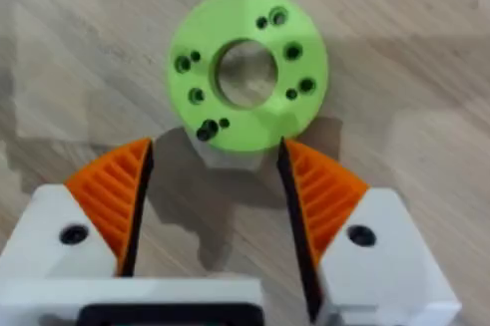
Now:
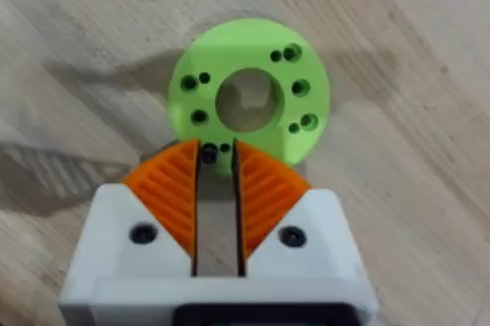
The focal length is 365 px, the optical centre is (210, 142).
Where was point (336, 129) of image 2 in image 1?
[350, 91]
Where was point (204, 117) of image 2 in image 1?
[201, 95]
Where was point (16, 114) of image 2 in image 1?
[54, 113]
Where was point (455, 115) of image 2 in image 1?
out of view
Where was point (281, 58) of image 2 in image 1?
[267, 24]
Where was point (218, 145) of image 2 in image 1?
[217, 121]
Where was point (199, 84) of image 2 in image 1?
[192, 63]
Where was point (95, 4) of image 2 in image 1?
[101, 6]
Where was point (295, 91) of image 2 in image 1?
[290, 57]
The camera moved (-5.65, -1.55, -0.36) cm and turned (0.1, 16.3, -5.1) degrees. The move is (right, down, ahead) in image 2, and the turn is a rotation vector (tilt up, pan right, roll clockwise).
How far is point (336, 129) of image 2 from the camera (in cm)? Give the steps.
Same point in image 1: (350, 91)
Lens distortion: small
Without the rotation = (350, 91) rotated by (-0.1, -16.3, 5.1) degrees = (244, 102)
Disparity in x = 244 - 336 = -92 px
Pixels from centre = 244 - 210 = 34 px
Depth = (focal length * move right - pixels from centre * move ahead) / disparity = (365 * (-5.65) - 34 * (-0.36)) / (-92) = (-2062.25 - (-12.24)) / (-92) = -2050.01 / (-92) = 22.3 cm
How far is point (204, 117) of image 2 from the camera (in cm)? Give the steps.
Same point in image 1: (201, 95)
Lens distortion: small
Without the rotation = (201, 95) rotated by (-0.1, -16.3, 5.1) degrees = (98, 88)
Disparity in x = 98 - 204 = -106 px
Pixels from centre = 98 - 210 = -112 px
Depth = (focal length * move right - pixels from centre * move ahead) / disparity = (365 * (-5.65) - (-112) * (-0.36)) / (-106) = (-2062.25 - 40.32) / (-106) = -2102.57 / (-106) = 19.8 cm
